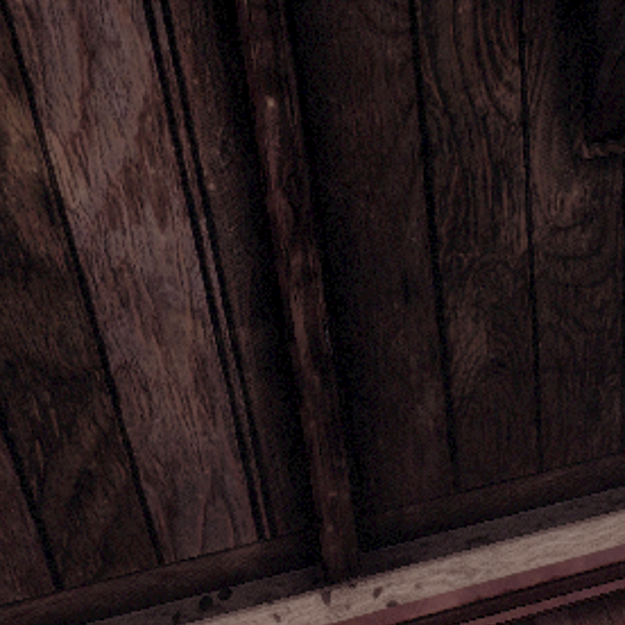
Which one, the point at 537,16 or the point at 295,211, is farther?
the point at 537,16

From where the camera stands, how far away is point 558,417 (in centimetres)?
372

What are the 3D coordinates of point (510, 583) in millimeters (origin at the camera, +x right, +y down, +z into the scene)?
(996, 1363, 3418)

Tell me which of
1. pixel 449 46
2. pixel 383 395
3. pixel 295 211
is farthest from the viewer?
pixel 383 395

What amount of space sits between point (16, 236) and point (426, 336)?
6.03 ft

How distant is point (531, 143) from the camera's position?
339 centimetres

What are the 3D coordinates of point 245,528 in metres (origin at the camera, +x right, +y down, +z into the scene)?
(-0.33, 1.09, 3.51)

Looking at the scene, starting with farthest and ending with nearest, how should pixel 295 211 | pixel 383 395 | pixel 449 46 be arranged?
pixel 383 395 > pixel 449 46 > pixel 295 211

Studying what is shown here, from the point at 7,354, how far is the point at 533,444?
101 inches

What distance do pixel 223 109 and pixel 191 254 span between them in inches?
23.5

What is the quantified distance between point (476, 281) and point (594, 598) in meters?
1.69

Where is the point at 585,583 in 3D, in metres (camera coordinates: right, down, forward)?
(1.39, 1.38, 3.45)

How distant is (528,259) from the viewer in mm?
3505

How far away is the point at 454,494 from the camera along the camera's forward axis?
369 cm

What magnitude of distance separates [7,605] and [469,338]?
2.57m

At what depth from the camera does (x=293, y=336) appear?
3119 millimetres

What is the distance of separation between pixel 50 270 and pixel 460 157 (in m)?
1.83

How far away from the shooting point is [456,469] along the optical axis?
3666mm

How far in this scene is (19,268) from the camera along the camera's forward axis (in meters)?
3.09

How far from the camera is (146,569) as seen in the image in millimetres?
3455

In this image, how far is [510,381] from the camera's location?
11.9 ft

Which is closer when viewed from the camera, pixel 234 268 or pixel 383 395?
pixel 234 268
